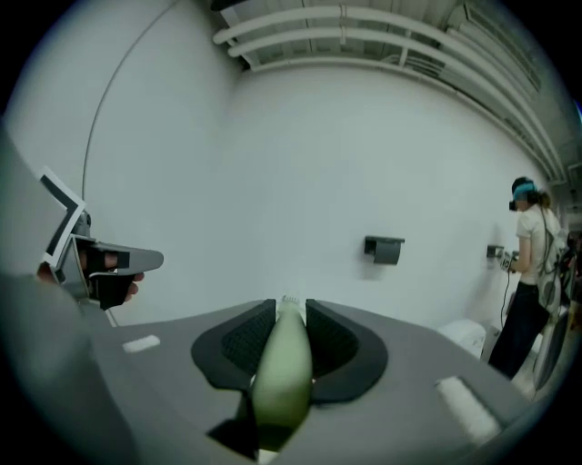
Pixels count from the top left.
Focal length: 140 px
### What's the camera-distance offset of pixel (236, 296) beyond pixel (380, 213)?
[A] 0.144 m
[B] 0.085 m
[A]

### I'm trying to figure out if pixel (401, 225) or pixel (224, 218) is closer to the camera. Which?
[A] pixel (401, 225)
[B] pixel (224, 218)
[A]

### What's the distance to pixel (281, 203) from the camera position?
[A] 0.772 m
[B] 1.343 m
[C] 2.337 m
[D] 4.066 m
[A]

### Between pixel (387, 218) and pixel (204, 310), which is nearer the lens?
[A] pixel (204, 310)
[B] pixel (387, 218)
[B]

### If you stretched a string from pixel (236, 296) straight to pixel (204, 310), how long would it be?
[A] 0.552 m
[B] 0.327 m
[B]

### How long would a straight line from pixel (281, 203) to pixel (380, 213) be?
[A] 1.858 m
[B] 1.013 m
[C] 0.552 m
[C]

